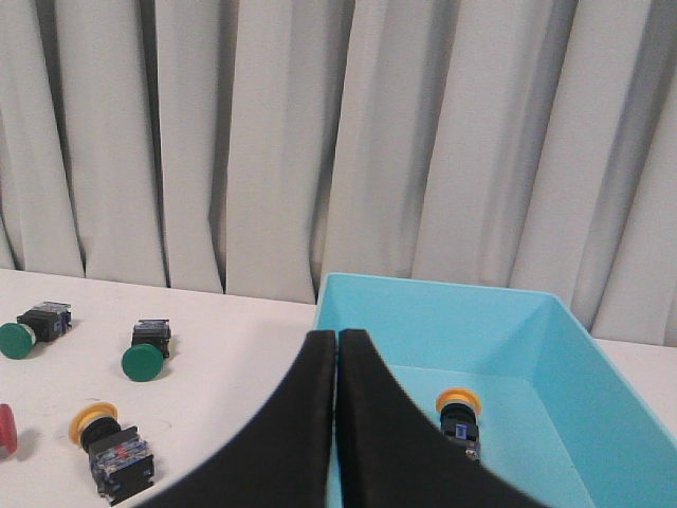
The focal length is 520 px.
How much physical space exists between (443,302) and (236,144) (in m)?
0.301

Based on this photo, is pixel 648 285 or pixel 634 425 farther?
pixel 648 285

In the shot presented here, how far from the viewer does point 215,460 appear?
0.217 feet

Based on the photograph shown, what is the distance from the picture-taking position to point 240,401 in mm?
507

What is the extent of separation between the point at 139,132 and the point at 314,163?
0.215m

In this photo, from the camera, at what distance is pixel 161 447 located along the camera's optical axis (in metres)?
0.440

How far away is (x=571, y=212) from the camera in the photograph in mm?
608

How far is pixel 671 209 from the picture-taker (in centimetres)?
58.8

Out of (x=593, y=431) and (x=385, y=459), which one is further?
(x=593, y=431)

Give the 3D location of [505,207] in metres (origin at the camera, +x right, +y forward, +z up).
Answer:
(0.210, 0.645, 0.042)

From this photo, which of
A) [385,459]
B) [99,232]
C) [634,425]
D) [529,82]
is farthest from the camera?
[99,232]

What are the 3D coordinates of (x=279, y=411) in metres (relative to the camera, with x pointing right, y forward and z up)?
(-0.008, 0.079, -0.026)

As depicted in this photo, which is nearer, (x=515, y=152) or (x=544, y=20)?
(x=544, y=20)

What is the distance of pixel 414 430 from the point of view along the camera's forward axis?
74mm

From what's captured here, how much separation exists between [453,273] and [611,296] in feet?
0.651

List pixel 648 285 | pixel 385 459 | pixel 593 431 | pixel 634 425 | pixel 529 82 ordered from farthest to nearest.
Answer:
1. pixel 648 285
2. pixel 529 82
3. pixel 593 431
4. pixel 634 425
5. pixel 385 459

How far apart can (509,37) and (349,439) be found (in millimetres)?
555

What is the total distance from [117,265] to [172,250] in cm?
9.0

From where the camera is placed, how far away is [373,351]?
0.333ft

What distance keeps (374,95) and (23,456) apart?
47.3 cm

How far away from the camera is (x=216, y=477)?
0.062m

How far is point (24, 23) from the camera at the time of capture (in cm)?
59.0

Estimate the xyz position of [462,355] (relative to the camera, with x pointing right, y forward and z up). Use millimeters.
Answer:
(137, 561, -122)
